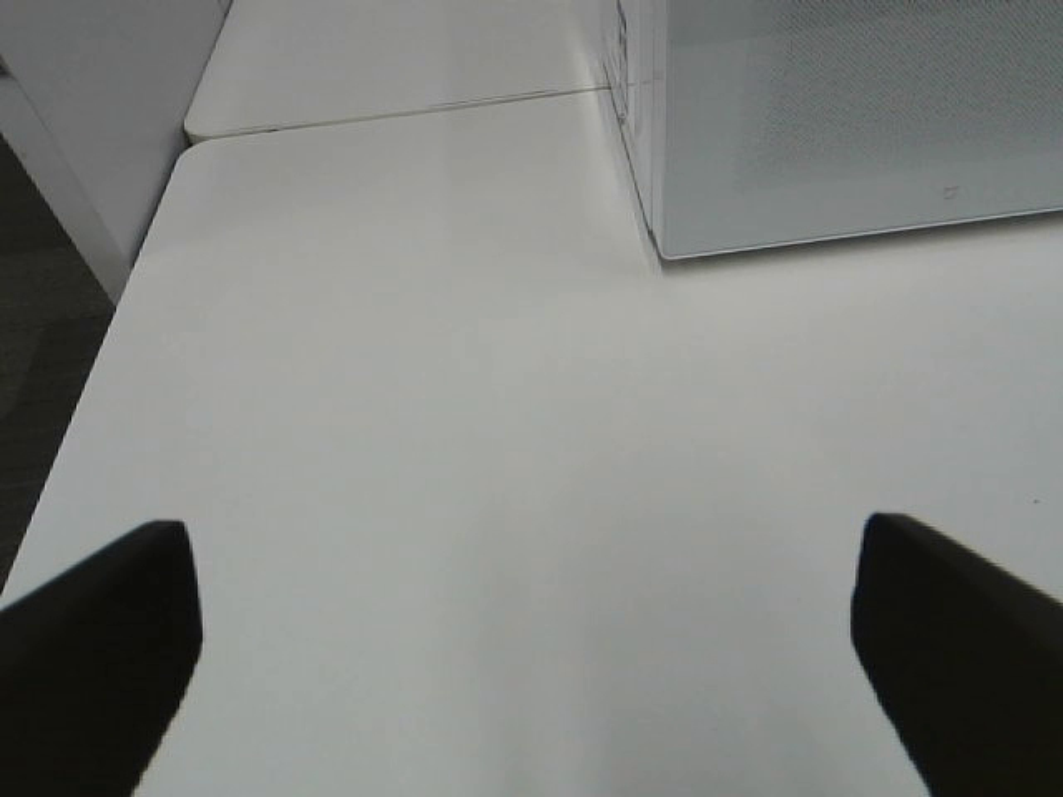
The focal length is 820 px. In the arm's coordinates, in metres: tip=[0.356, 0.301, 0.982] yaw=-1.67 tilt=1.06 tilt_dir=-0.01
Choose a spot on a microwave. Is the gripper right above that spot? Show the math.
Microwave: at (784, 120)
Going straight down, the gripper lands: below the picture
Offset right in the picture ≈ 0.119 m
Offset up in the picture ≈ 0.331 m
Picture right, in the arm's axes = (cos(yaw), sin(yaw)) = (cos(-1.67), sin(-1.67)) = (-0.099, -0.995)
Picture up, in the arm's axes = (-sin(yaw), cos(yaw)) = (0.995, -0.099)
Move = offset right × picture right + offset up × picture up = 0.119 × (-0.099, -0.995) + 0.331 × (0.995, -0.099) = (0.318, -0.151) m
Target = tip + move = (0.356, 0.301) + (0.318, -0.151) = (0.674, 0.150) m
Distance to move = √(0.318² + (-0.151)²) = 0.352 m
Lined up (within 0.02 m)? 0.352 ≥ 0.02, so no
